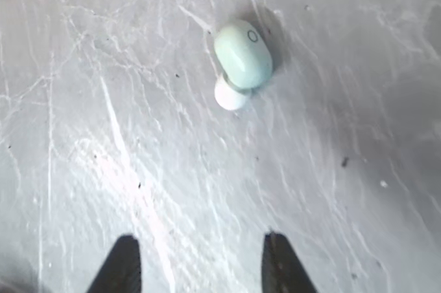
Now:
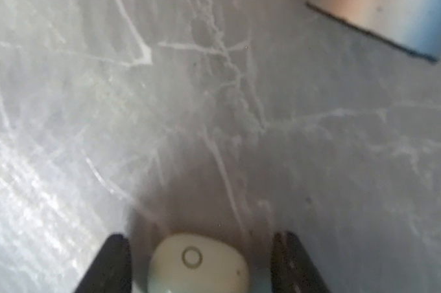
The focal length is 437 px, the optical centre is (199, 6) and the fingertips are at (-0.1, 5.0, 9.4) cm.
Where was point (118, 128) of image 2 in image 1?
out of view
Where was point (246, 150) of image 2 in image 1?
out of view
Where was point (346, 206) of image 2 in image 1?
[332, 8]
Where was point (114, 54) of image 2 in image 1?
out of view
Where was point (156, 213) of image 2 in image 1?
[209, 24]
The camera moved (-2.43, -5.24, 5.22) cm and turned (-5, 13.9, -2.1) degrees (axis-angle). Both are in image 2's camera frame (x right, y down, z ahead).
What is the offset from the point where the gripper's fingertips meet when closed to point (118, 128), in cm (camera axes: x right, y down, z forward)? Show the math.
Match in image 1: out of view, so can't triangulate
Depth by eye ≈ 10.0 cm
Right of the camera ≈ -1.9 cm
Down from the camera ≈ 2.6 cm
Offset = (right, down, depth) − fingertips = (-1.9, 2.6, 10.0) − (-0.1, 5.0, 9.4) = (-1.8, -2.4, 0.6) cm
Would closing now pinch that exact spot? no
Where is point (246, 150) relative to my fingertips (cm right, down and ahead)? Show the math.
Match in image 1: out of view, so can't triangulate
Depth by eye ≈ 9.7 cm
Right of the camera ≈ 1.0 cm
Down from the camera ≈ 3.0 cm
Offset = (right, down, depth) − fingertips = (1.0, 3.0, 9.7) − (-0.1, 5.0, 9.4) = (1.1, -2.0, 0.3) cm
Would closing now pinch that exact spot? maybe
